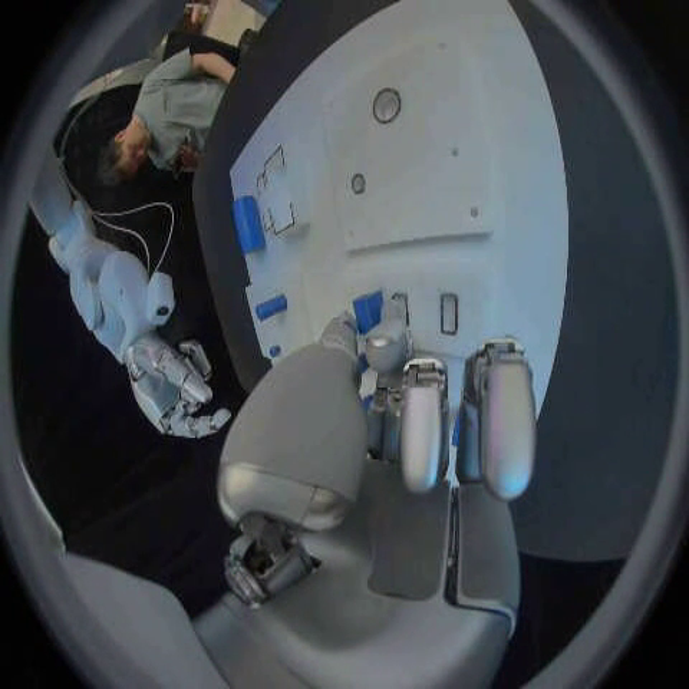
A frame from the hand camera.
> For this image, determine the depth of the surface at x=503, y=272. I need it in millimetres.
Somewhere near 95 millimetres.
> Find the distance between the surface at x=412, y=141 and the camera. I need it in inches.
The camera is 3.7 inches from the surface at x=412, y=141.
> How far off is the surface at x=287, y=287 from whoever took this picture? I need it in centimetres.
That's 21.9 centimetres.
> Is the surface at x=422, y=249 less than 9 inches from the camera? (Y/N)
Y
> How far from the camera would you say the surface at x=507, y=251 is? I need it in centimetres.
8.9 centimetres from the camera.
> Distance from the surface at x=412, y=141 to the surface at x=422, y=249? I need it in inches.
roughly 2.3 inches
